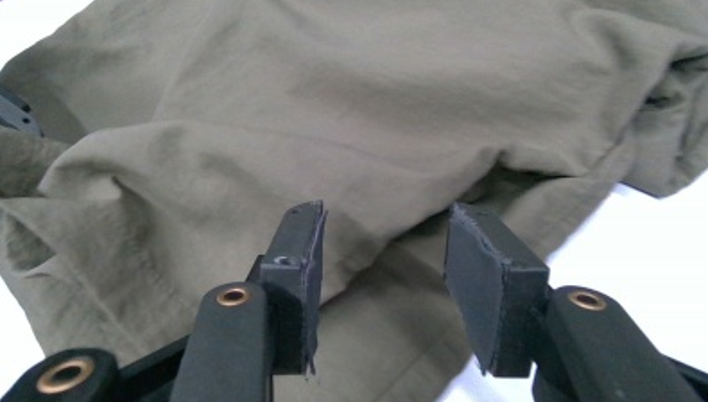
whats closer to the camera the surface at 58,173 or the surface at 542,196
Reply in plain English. From the camera's viewpoint, the closer of the surface at 58,173 and the surface at 542,196 is the surface at 542,196.
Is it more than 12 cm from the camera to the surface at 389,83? yes
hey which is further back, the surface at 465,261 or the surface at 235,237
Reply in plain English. Of the surface at 465,261 and the surface at 235,237, the more remote from the camera is the surface at 235,237.
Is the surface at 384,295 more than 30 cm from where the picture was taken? no
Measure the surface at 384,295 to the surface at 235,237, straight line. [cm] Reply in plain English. The straight-line distance between the surface at 384,295 and the surface at 235,237 is 6.6 cm.
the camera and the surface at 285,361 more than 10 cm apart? no
